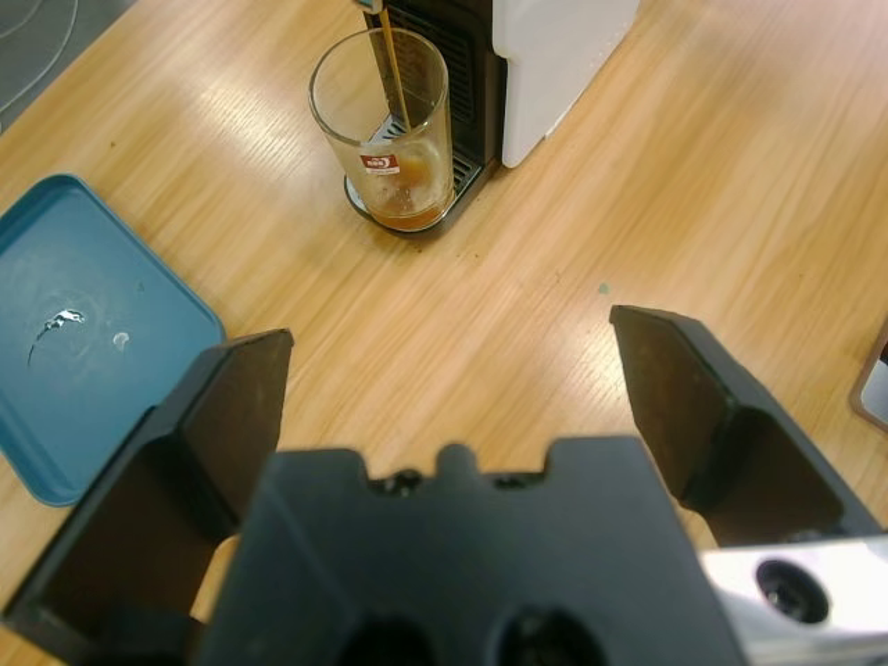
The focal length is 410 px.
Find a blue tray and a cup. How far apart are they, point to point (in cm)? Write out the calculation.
Blue tray: pixel (103, 329), depth ≈ 30.5 cm
Cup: pixel (378, 128), depth ≈ 29.9 cm
Offset in the image plane ≈ 25.3 cm
Depth offset = 30.5 − 29.9 = 0.6 cm
Distance = √(offset in the image plane² + depth offset²) = √(25.3² + 0.6²) = 25.3 cm
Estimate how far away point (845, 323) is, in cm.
27.3
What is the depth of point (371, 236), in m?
0.311
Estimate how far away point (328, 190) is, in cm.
32.2
